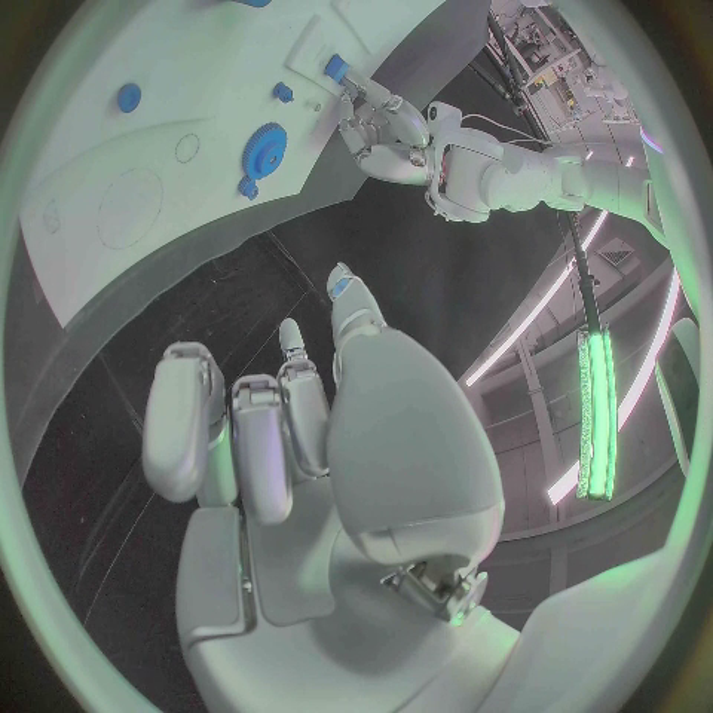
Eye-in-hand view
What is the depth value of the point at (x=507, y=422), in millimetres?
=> 2061
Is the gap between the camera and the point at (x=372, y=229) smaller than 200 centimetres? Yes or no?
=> Yes
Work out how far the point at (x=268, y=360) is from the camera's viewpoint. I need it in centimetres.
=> 77.5
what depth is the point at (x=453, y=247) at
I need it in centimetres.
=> 87.5
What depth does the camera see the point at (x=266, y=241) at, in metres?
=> 0.812
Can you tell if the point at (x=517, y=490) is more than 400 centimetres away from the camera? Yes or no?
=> No
